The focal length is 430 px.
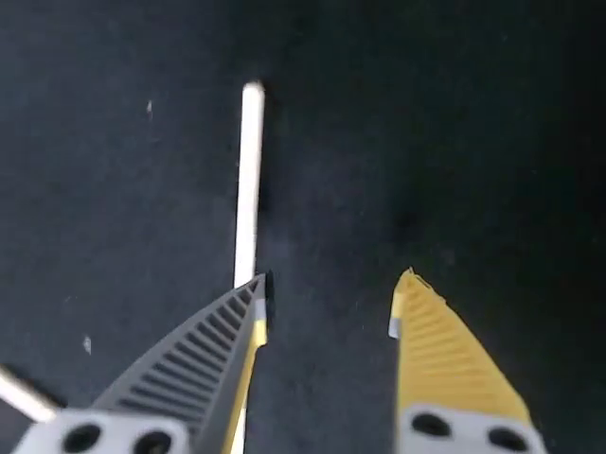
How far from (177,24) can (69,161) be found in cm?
5.3

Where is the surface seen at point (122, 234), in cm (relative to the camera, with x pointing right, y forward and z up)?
(-5.5, 14.1, -0.4)

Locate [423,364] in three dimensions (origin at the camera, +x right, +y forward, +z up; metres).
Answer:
(0.028, 0.091, -0.030)

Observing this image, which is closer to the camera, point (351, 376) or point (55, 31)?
point (55, 31)

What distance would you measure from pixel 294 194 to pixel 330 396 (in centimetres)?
8.8

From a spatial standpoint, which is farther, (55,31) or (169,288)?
(169,288)

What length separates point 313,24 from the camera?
11.4 centimetres

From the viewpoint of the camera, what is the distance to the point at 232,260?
14.5 cm

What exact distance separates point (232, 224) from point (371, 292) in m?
0.054

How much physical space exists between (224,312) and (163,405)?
0.107 ft

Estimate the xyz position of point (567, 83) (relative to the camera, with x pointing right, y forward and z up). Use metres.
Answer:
(0.076, 0.120, 0.038)

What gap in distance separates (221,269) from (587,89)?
12.2cm

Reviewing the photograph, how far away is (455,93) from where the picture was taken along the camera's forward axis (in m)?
0.121

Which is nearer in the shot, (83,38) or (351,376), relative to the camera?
(83,38)

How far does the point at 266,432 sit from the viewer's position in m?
0.181

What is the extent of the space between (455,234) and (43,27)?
134 mm

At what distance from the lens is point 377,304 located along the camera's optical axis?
152 mm

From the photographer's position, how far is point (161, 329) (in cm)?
15.8

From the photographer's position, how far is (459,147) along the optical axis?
0.128 metres

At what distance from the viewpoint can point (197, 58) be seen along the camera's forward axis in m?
0.119

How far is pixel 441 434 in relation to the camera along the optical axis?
7.3 centimetres
